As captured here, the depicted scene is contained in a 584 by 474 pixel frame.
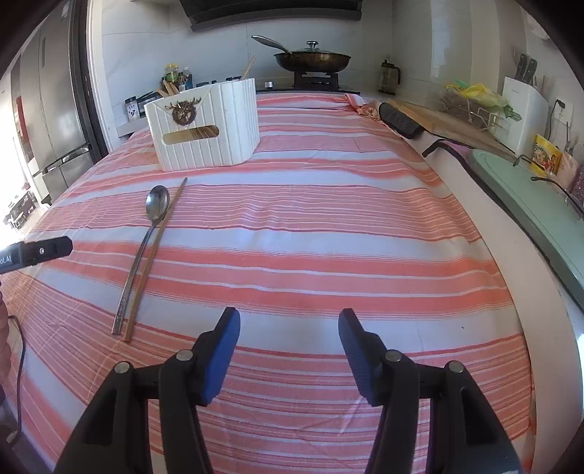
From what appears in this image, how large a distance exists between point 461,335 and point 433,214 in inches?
5.35

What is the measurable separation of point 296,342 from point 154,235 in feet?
0.578

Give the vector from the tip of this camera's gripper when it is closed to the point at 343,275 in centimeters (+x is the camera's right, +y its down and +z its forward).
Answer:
(4.0, -1.9, 3.3)

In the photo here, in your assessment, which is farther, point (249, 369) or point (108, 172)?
point (108, 172)

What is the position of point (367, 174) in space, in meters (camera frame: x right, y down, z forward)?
(0.102, -0.099, 0.264)

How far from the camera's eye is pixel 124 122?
67.8 cm

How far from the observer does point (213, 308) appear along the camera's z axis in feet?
0.478

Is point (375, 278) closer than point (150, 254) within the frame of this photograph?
Yes

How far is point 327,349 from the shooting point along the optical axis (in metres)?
0.123

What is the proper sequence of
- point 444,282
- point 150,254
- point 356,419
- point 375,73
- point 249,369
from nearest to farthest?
point 356,419
point 249,369
point 444,282
point 150,254
point 375,73

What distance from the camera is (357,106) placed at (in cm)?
54.7

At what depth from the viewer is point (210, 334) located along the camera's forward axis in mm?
88

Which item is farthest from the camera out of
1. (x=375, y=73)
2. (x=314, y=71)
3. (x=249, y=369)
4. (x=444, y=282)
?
(x=375, y=73)

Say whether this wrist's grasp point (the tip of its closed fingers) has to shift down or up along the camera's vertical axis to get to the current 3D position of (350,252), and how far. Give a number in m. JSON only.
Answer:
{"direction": "up", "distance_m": 0.036}

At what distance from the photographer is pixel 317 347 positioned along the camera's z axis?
0.410 ft

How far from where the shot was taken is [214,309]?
0.146 m

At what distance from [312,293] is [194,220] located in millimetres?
145

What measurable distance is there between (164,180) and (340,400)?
1.127 feet

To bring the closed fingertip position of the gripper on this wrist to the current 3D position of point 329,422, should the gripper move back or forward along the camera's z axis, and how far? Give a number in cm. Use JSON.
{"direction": "back", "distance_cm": 3.8}

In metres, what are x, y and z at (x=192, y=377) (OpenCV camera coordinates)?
(-0.033, 0.044, 0.064)

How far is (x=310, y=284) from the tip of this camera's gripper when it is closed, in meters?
0.035

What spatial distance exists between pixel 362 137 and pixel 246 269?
0.347 meters

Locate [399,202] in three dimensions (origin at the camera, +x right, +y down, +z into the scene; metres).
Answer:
(0.122, -0.054, 0.222)

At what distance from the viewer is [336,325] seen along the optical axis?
13.4cm

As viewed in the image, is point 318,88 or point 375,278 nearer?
point 375,278

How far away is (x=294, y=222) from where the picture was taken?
205 mm

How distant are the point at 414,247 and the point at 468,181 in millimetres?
113
